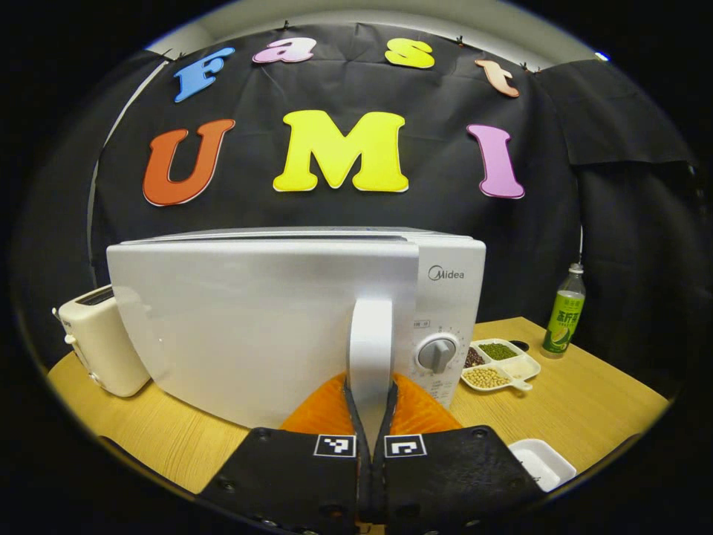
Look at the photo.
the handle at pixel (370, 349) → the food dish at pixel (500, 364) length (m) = 0.325
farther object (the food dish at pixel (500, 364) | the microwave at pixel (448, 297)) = food dish
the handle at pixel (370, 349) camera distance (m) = 0.105
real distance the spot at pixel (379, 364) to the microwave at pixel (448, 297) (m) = 0.093
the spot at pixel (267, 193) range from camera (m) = 0.526
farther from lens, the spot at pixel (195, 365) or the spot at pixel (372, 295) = spot at pixel (195, 365)
